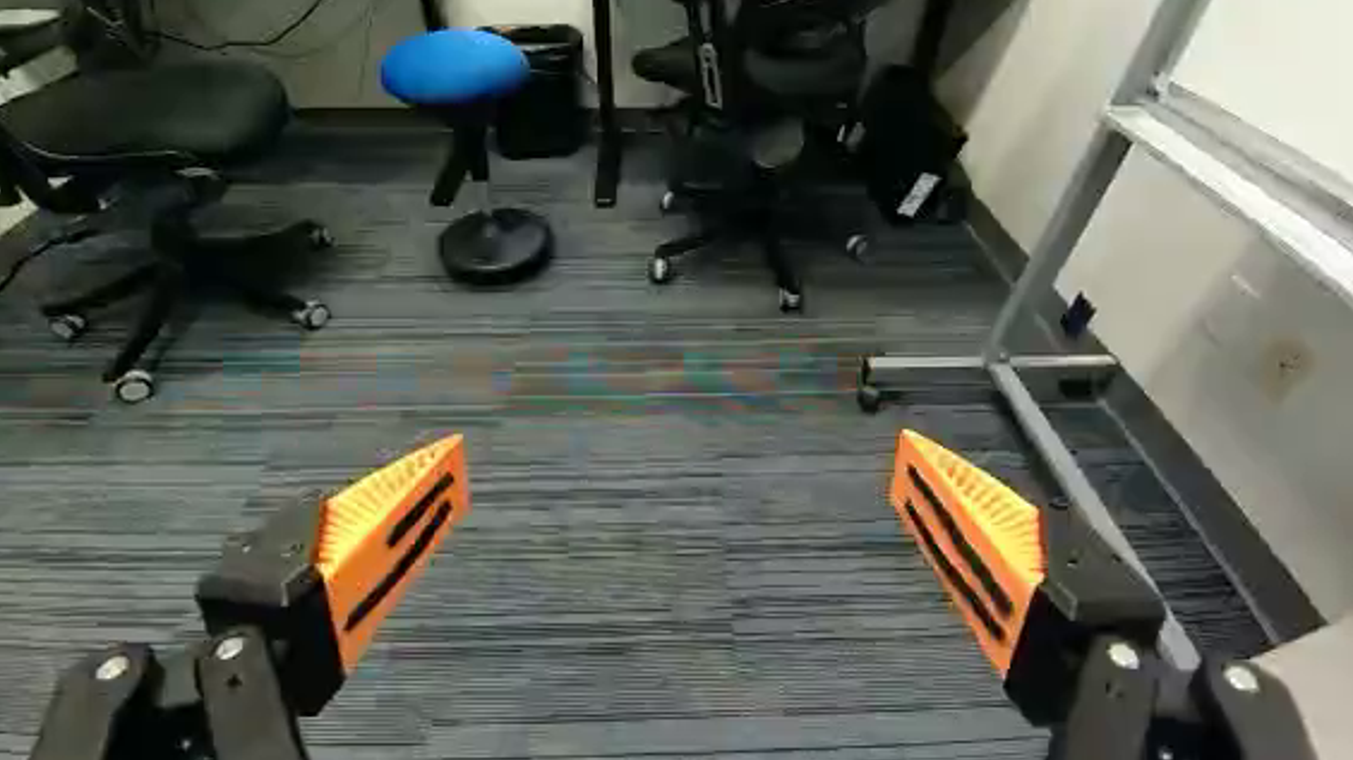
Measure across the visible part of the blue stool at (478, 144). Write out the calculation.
Physical size ≈ 62.1 cm
Endpoints: (441, 32), (523, 276)
Size in the image = √((523 − 441)² + (276 − 32)²) = 257 px
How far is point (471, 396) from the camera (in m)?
1.318
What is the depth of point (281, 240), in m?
1.668
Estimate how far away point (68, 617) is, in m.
0.934
